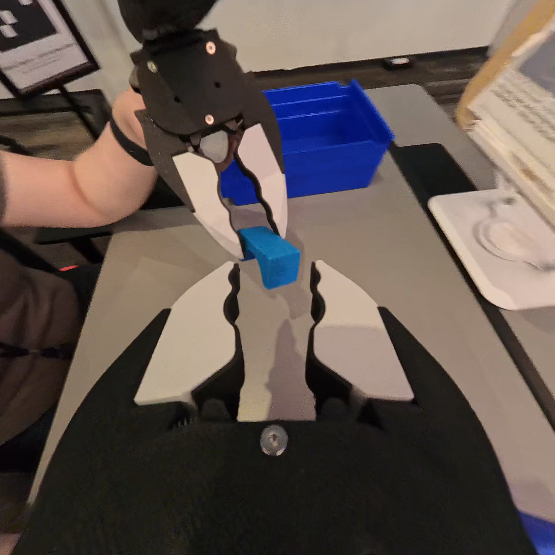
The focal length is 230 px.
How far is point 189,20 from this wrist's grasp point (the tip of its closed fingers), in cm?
13.4

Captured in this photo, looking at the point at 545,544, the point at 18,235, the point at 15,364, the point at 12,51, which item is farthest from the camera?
the point at 18,235

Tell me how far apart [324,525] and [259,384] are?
0.276 m

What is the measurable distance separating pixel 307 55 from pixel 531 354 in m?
3.003

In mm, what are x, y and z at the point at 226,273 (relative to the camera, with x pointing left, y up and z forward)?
(25, 2, 115)

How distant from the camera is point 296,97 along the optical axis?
0.481 meters

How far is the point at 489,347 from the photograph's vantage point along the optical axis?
11.92 inches

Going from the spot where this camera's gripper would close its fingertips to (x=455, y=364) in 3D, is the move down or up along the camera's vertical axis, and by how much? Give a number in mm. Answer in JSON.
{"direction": "down", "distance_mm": 117}

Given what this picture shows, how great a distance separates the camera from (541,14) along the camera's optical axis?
0.260m

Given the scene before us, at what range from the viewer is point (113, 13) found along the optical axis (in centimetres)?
176.5

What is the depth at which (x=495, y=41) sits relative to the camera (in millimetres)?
2329

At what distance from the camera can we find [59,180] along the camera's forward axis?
351 mm

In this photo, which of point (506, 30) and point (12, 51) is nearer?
point (12, 51)

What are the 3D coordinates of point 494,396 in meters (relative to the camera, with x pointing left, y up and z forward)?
(-0.257, -0.141, 0.275)

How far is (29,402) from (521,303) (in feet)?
2.508

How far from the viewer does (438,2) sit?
2.067m

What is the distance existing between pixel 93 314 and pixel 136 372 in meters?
0.379

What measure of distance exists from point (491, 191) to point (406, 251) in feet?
0.732

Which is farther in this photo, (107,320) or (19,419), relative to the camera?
(19,419)

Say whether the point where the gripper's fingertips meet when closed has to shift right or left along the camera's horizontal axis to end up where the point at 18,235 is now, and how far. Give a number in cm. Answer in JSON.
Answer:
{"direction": "left", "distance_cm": 160.5}

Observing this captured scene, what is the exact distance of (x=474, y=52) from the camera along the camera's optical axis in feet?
8.009

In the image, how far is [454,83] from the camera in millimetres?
2138

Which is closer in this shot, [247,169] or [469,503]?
[469,503]

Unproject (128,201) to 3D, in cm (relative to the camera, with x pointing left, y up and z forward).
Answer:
(24.0, 12.3, 37.4)

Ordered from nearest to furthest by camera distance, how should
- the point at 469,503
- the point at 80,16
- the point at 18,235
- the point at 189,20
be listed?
the point at 469,503 → the point at 189,20 → the point at 18,235 → the point at 80,16

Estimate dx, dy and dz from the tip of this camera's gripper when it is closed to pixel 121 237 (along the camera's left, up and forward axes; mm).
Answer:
(289, 68, 289)

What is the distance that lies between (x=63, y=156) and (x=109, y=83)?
2.775 ft
